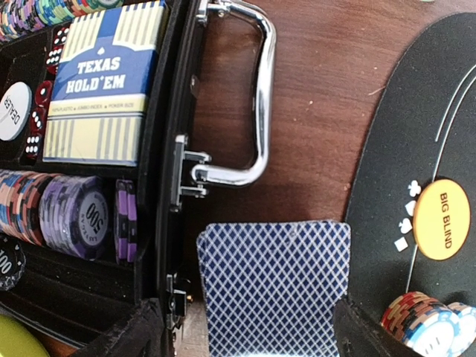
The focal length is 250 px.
### Robot, how far forward along the tool axis is the orange disc from your fingertips?
about 3.6 cm

### I'd like to know the vertical offset, gripper frame, from my fingers' line to the orange disc.
2.0 cm up

### which way to nudge the arm for the orange disc, left or right
right

